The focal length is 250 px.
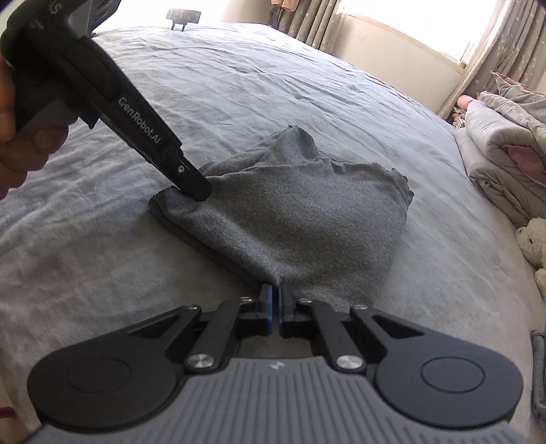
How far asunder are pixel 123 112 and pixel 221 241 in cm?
9.8

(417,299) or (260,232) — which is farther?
(417,299)

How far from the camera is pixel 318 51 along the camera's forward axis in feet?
4.107

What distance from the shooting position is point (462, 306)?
0.225 meters

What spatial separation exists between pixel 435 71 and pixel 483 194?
1.949 metres

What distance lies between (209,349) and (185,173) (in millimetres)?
125

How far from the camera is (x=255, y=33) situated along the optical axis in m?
1.161

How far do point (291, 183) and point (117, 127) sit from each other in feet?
0.499

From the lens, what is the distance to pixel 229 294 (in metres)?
0.162

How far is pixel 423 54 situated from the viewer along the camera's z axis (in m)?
1.617

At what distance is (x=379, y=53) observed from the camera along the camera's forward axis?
1.849 metres

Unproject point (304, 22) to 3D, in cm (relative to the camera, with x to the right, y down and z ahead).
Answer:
(29.0, -200.4, 189.1)

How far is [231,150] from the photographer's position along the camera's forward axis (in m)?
0.278

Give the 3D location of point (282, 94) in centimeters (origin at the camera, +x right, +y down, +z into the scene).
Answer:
(1.5, -26.9, 46.7)

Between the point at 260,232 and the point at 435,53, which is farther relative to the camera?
the point at 435,53

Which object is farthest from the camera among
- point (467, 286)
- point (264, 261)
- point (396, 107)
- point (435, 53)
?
point (435, 53)

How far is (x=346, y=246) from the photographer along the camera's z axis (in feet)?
0.621

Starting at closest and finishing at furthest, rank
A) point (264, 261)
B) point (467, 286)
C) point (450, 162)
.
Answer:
point (264, 261), point (467, 286), point (450, 162)

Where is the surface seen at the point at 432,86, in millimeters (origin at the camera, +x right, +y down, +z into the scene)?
(1437, -1275, 1728)

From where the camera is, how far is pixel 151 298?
14.6 cm

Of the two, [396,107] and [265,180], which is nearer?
[265,180]

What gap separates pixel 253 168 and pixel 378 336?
17.9 cm

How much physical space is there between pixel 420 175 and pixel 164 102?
1.499ft
